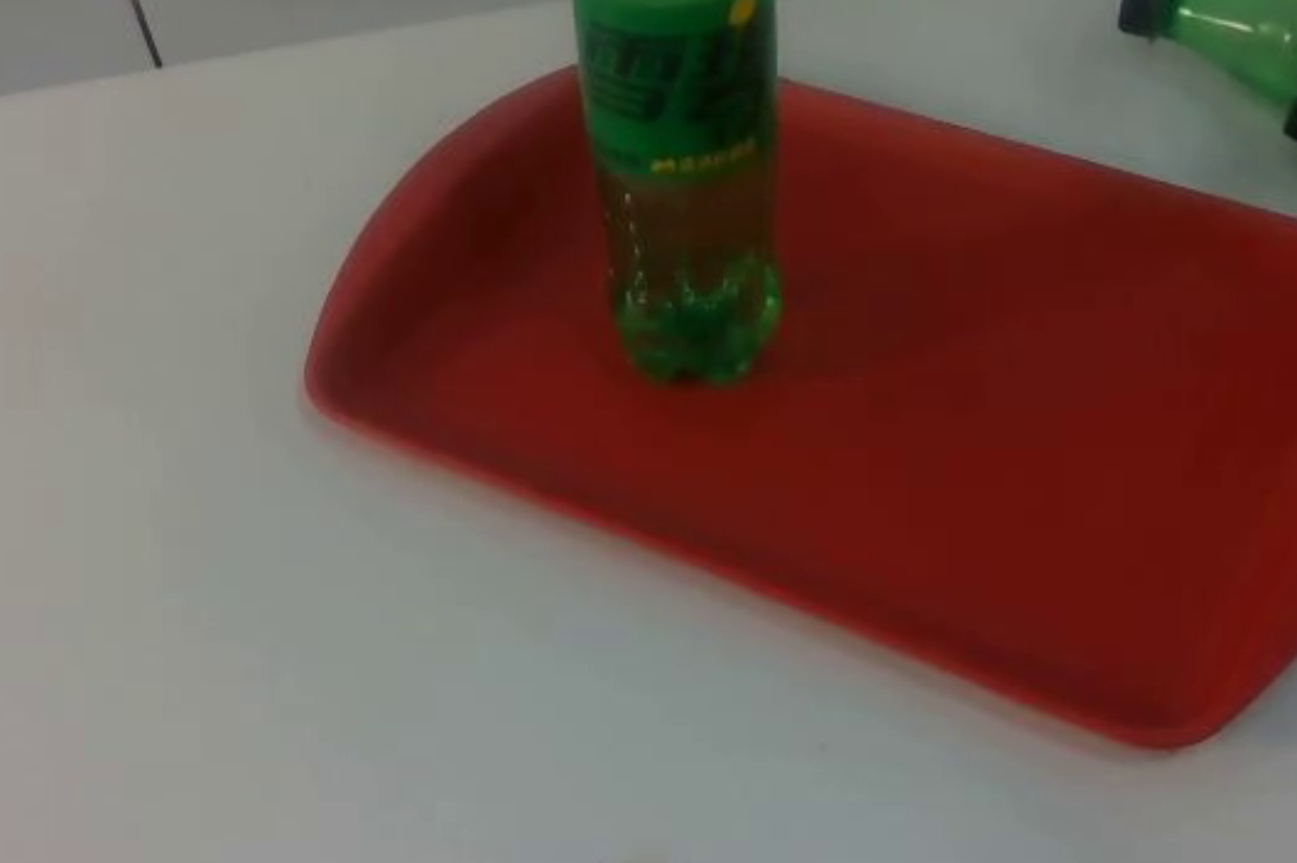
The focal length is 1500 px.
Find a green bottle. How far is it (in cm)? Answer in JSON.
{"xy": [675, 13], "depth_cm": 43.5}
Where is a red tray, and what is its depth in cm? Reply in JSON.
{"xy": [1072, 430], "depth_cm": 53.5}
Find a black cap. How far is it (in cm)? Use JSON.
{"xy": [1148, 1], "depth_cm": 65.3}
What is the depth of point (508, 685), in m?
0.475
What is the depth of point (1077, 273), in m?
0.587
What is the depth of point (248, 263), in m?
0.613
